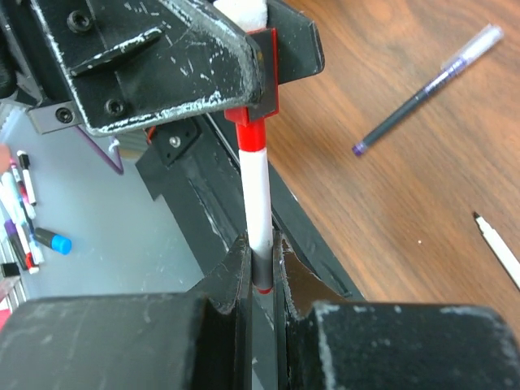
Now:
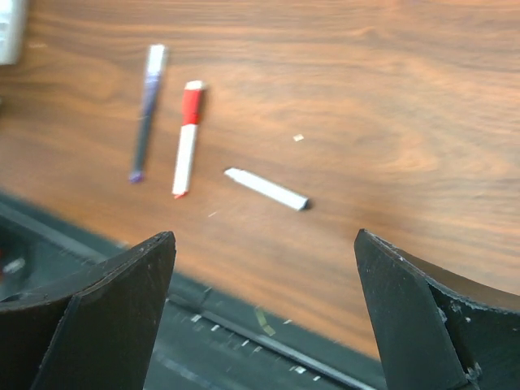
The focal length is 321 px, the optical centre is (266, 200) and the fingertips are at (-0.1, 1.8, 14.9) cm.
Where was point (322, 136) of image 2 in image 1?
out of view
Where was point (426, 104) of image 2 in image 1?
out of view
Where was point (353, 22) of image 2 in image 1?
out of view
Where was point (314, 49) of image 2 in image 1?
out of view
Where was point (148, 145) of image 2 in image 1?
[396, 124]
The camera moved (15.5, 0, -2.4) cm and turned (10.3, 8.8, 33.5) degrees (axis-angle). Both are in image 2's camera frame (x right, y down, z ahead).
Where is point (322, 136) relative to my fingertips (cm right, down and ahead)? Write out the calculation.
In image 1: out of view, so can't triangulate
Estimated depth ≈ 26.9 cm
Right of the camera = (x − centre x) × depth / focal length = (322 − 266) × 26.9 / 321 = 4.7 cm
Down from the camera = (y − centre y) × depth / focal length = (136 − 200) × 26.9 / 321 = -5.4 cm
Offset = (right, down, depth) − fingertips = (4.7, -5.4, 26.9) − (-0.1, 1.8, 14.9) = (4.8, -7.2, 12.0) cm
Between the fingers? no
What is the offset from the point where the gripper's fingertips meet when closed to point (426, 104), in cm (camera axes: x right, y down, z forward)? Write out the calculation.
In image 1: out of view, so can't triangulate
Estimated depth ≈ 23.9 cm
Right of the camera = (x − centre x) × depth / focal length = (426 − 266) × 23.9 / 321 = 11.9 cm
Down from the camera = (y − centre y) × depth / focal length = (104 − 200) × 23.9 / 321 = -7.1 cm
Offset = (right, down, depth) − fingertips = (11.9, -7.1, 23.9) − (-0.1, 1.8, 14.9) = (12.0, -8.9, 9.0) cm
Between the fingers? no
